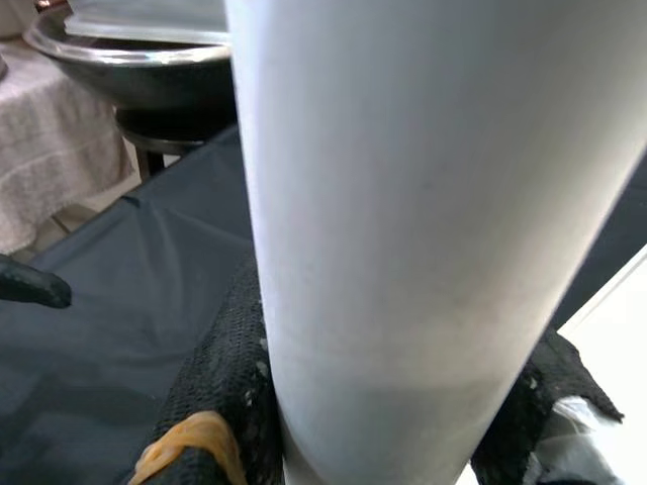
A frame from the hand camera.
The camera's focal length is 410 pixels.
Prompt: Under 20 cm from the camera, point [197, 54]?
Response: nope

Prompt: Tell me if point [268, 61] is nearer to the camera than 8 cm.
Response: yep

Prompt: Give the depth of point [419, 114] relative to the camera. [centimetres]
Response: 4.1 cm

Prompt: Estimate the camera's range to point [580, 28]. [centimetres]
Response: 3.6 cm

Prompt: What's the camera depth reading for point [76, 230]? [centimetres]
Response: 35.6 cm

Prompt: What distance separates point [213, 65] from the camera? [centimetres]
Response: 47.4 cm

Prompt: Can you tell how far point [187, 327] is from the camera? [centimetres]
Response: 27.4 cm

